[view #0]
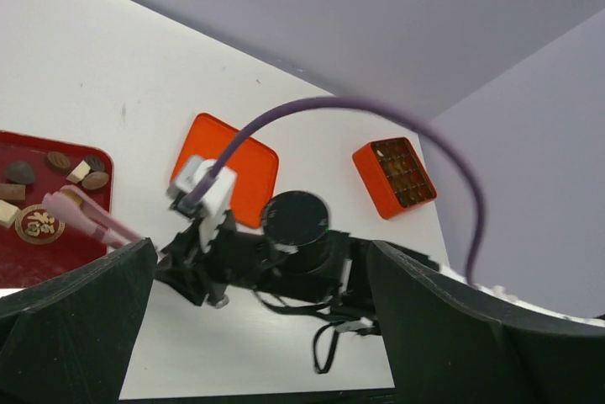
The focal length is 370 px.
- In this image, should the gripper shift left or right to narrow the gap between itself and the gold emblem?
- Left.
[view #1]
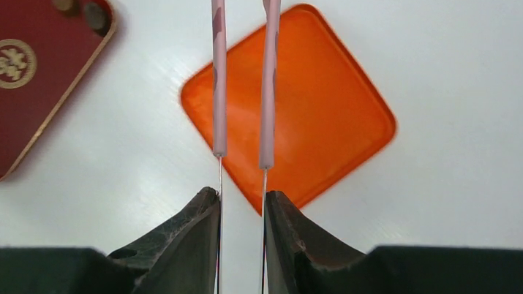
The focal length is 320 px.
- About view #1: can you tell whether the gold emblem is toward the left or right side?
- Left.
